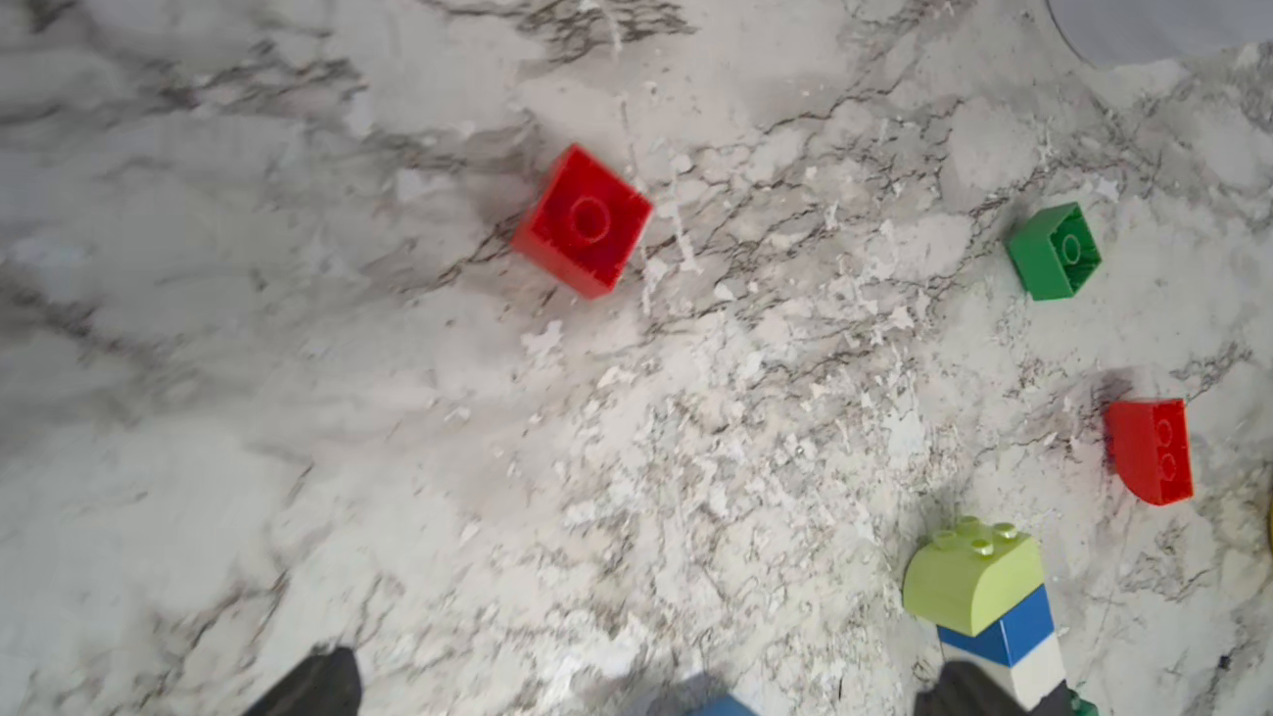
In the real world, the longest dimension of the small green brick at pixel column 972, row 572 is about 2 in.
